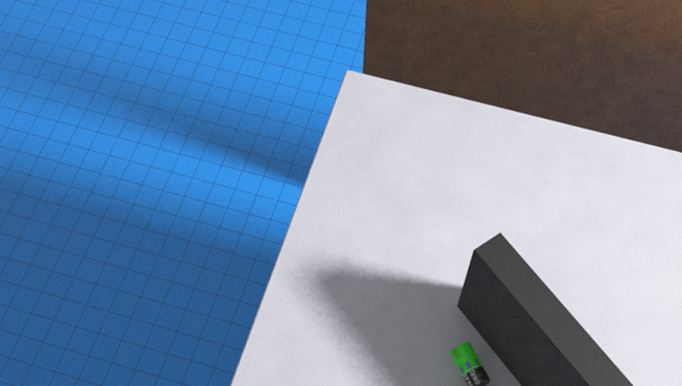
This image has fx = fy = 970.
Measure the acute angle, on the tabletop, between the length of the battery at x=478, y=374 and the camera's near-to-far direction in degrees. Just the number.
26
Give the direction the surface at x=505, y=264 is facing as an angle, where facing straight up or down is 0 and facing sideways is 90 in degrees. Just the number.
0
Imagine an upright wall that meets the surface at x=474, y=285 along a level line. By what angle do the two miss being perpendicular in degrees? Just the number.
90
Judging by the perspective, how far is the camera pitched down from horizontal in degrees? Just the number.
60
